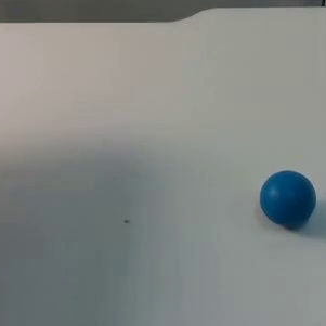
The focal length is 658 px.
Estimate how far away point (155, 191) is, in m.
0.561
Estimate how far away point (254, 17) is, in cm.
73.8
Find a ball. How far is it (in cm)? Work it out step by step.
Location: (289, 198)
Edges: (262, 186), (313, 211)
Size in the image = sqrt((313 - 262)^2 + (211 - 186)^2) = 57 px
Physical size ≈ 4.4 cm
Distance from the camera = focal length * physical size / size in the image = 658 * 4.4 / 57 = 50.8 cm
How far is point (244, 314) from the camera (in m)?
0.474
